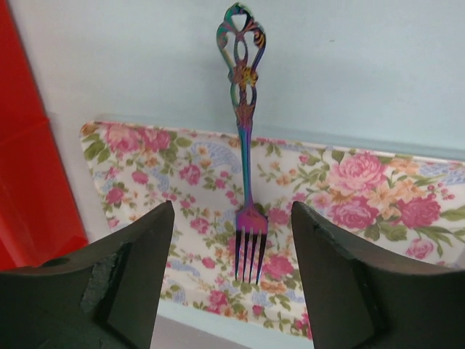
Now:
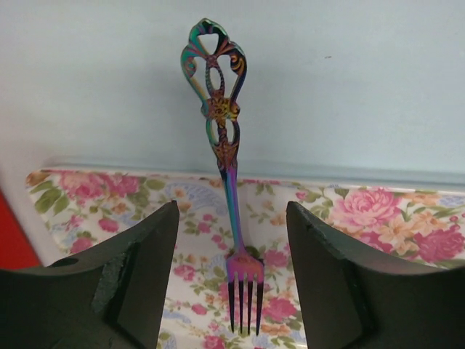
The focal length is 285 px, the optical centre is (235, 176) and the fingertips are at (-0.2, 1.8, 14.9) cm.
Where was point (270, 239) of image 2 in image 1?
[275, 198]
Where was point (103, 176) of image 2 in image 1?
[141, 132]
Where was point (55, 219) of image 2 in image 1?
[98, 167]
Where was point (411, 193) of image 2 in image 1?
[395, 161]
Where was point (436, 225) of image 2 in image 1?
[416, 193]
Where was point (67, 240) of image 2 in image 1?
[105, 187]
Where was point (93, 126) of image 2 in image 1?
[139, 87]
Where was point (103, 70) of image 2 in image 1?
[153, 42]
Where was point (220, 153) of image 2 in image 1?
[239, 113]
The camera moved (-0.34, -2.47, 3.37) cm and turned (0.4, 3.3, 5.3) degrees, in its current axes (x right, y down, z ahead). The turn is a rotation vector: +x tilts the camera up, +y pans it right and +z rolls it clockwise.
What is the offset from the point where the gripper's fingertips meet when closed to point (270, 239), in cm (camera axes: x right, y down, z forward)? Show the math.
Match in image 1: (275, 198)
Lens distortion: small
Corrected for the turn = (275, 198) rotated by (-0.4, -3.3, -5.3) degrees = (260, 197)
Parallax in y = 197 - 239 = -42 px
Pixels from centre = 197 - 176 = 21 px
Depth = (focal length * move down - pixels from centre * move ahead) / parallax = (285 * (-2.47) - 21 * 3.37) / (-42) = (-703.95 - 70.77) / (-42) = -774.72 / (-42) = 18.4 cm
Right of the camera = (x - centre x) * depth / focal length = (270 - 235) * 18.4 / 285 = 2.3 cm
Down from the camera = (y - centre y) * depth / focal length = (239 - 176) * 18.4 / 285 = 4.1 cm
Offset = (right, down, depth) - fingertips = (2.3, 4.1, 18.4) - (-0.2, 1.8, 14.9) = (2.5, 2.3, 3.5) cm
Between the fingers? no
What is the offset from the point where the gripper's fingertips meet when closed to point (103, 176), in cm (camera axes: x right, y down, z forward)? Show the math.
Match in image 1: (141, 132)
Lens distortion: small
Corrected for the turn = (141, 132) rotated by (-0.4, -3.3, -5.3) degrees = (119, 143)
Parallax in y = 143 - 176 = -33 px
Pixels from centre = 143 - 176 = -33 px
Depth = (focal length * move down - pixels from centre * move ahead) / parallax = (285 * (-2.47) - (-33) * 3.37) / (-33) = (-703.95 - (-111.21)) / (-33) = -592.74 / (-33) = 18.0 cm
Right of the camera = (x - centre x) * depth / focal length = (103 - 235) * 18.0 / 285 = -8.3 cm
Down from the camera = (y - centre y) * depth / focal length = (176 - 176) * 18.0 / 285 = 0.0 cm
Offset = (right, down, depth) - fingertips = (-8.3, 0.0, 18.0) - (-0.2, 1.8, 14.9) = (-8.1, -1.8, 3.1) cm
Between the fingers? no
